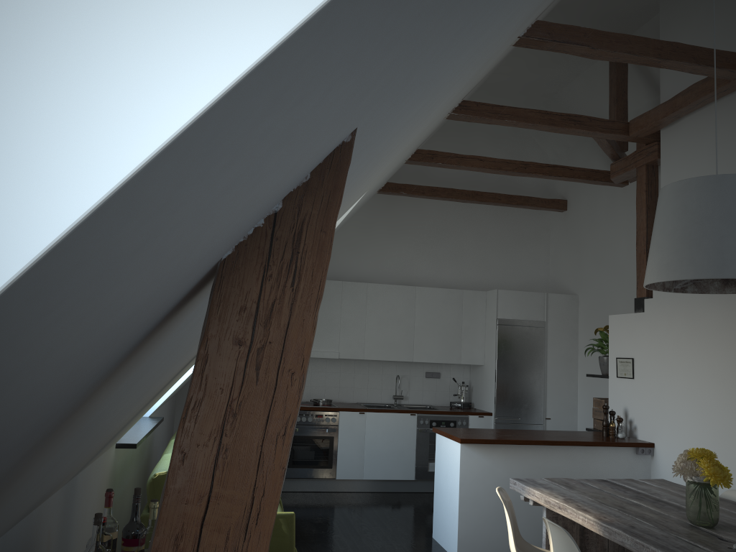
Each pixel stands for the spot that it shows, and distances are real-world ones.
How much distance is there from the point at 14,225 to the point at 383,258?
7828 millimetres

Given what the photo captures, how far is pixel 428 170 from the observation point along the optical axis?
27.5 feet

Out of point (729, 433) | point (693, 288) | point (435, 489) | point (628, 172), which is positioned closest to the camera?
point (693, 288)

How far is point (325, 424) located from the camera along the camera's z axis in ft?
23.0

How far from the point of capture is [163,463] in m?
3.93

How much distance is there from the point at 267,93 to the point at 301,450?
6.87 meters

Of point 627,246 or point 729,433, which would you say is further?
point 627,246

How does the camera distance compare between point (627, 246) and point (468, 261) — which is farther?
point (468, 261)

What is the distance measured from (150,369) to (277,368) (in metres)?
0.64

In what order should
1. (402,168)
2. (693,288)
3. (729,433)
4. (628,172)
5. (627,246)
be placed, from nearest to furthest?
(693,288) < (729,433) < (628,172) < (627,246) < (402,168)

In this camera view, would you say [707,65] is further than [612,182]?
No

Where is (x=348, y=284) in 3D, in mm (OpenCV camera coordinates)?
(-233, 98, 7527)

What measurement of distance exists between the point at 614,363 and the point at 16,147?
6134 millimetres

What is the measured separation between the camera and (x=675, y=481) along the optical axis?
4964mm

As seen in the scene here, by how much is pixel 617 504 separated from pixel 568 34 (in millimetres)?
2792

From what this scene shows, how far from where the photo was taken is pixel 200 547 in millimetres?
820

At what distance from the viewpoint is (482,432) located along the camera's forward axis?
5404mm

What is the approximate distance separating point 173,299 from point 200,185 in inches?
15.4

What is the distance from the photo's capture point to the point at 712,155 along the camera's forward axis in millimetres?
4817

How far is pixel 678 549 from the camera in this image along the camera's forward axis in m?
2.67

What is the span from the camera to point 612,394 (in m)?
5.86

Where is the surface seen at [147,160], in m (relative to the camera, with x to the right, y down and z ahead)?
(-0.11, -0.06, 0.33)

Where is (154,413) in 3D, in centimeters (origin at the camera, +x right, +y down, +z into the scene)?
(-182, 118, 545)
